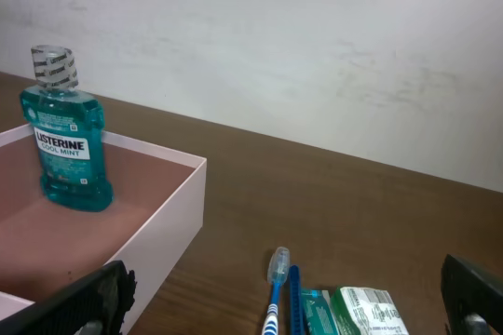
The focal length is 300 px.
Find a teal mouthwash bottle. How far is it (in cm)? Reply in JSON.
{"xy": [62, 110], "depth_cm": 28.4}
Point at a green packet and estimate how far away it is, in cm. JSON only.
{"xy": [315, 298], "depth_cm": 29.2}
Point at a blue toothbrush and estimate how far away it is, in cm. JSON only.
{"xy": [279, 260], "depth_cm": 31.1}
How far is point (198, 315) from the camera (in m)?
0.264
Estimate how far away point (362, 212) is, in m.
0.454
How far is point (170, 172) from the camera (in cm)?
32.9
